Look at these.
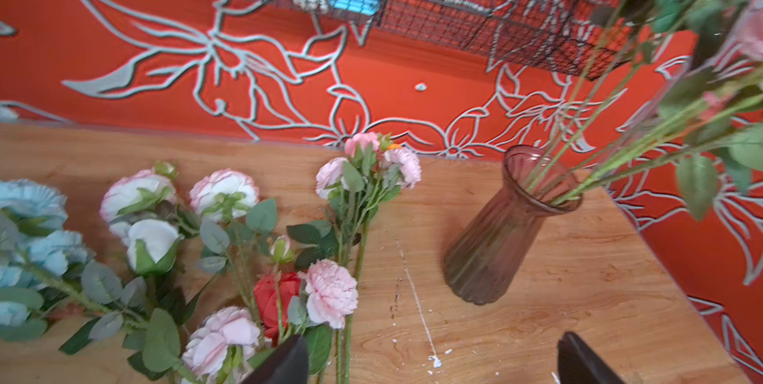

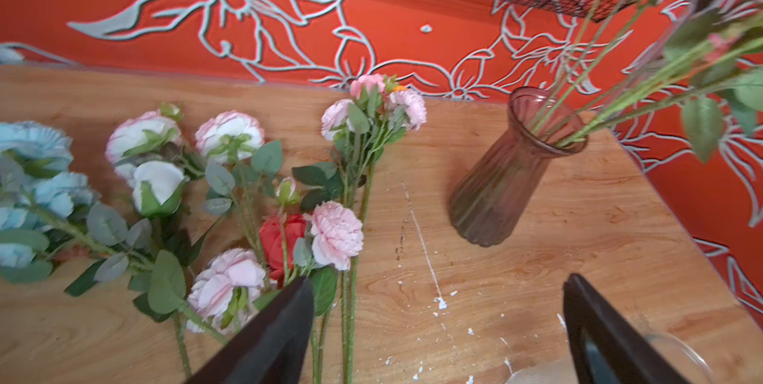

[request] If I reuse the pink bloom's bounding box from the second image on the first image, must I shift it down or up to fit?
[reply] Down
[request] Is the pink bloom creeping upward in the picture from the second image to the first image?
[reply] No
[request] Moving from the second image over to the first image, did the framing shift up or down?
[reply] Up
